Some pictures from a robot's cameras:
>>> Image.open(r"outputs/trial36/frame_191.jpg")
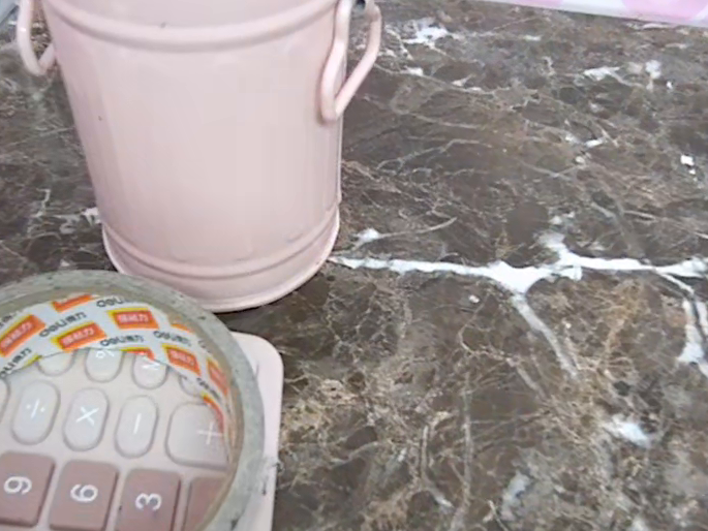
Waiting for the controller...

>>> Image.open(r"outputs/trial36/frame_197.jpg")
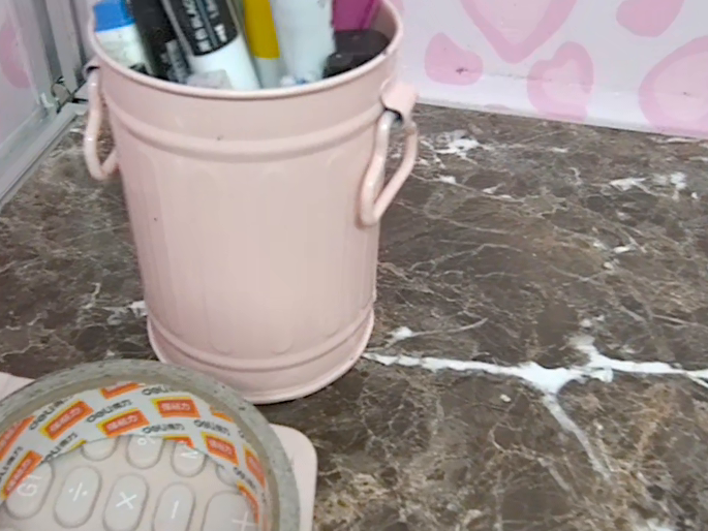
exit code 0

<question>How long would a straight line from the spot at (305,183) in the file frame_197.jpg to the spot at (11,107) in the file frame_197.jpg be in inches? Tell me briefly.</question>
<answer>I get 12.8 inches.</answer>
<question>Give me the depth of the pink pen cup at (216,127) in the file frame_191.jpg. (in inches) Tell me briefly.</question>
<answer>Close to 7.7 inches.</answer>
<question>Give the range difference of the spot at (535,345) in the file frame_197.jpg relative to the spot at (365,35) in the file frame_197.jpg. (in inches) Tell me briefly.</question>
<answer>It's 2.4 inches deeper.</answer>
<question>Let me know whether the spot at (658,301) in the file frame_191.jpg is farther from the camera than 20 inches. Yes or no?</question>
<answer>No.</answer>
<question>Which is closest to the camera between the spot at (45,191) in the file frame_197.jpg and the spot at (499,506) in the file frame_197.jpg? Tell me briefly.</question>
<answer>The spot at (499,506) in the file frame_197.jpg, I think.</answer>
